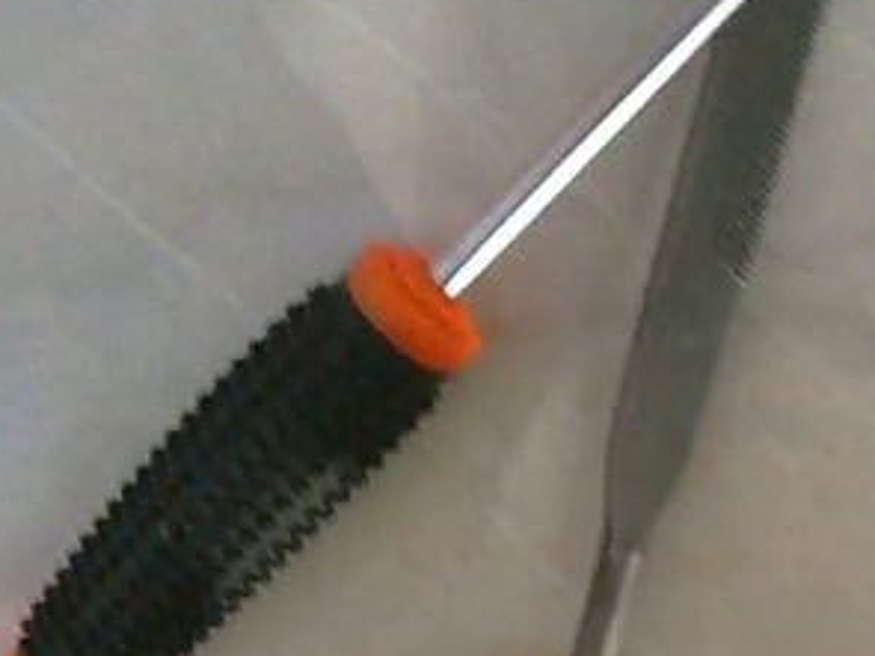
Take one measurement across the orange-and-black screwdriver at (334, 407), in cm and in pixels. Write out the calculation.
Physical size ≈ 1.3 cm
Edge pixels: (261, 338), (387, 456)
Apparent size = √((387 - 261)² + (456 - 338)²) = 173 px
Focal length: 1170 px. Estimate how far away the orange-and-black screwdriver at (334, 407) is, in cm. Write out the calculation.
Distance from the camera = focal length × physical size / apparent size = 1170 × 1.3 / 173 = 8.8 cm
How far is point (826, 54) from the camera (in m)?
0.085
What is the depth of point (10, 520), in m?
0.101
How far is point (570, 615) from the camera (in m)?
0.101
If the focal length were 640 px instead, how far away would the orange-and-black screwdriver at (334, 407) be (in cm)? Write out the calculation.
Distance from the camera = focal length × physical size / apparent size = 640 × 1.3 / 173 = 4.8 cm
